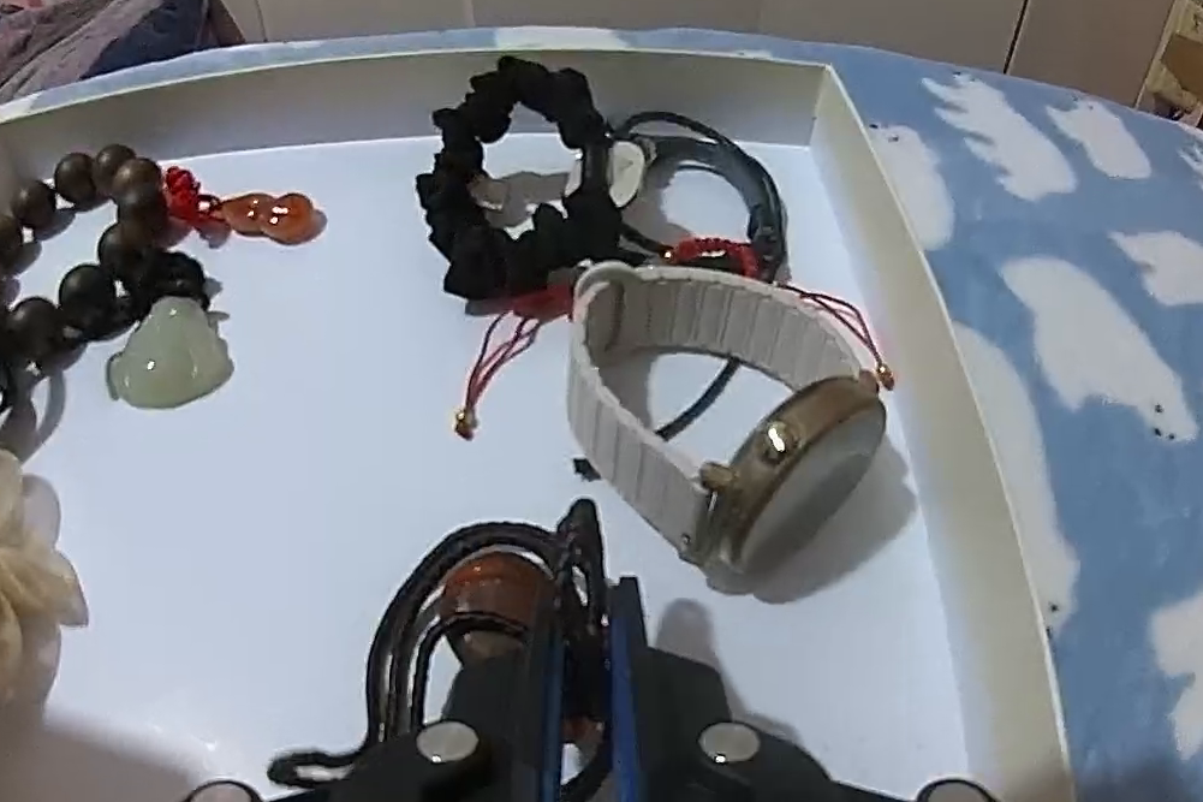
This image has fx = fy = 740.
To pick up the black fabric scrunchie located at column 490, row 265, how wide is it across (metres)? 0.055 metres
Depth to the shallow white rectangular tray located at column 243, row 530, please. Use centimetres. 15.7 centimetres
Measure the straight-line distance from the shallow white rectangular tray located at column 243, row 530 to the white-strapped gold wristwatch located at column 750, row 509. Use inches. 4.4 inches
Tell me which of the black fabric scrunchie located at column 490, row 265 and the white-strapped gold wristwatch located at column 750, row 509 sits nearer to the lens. The white-strapped gold wristwatch
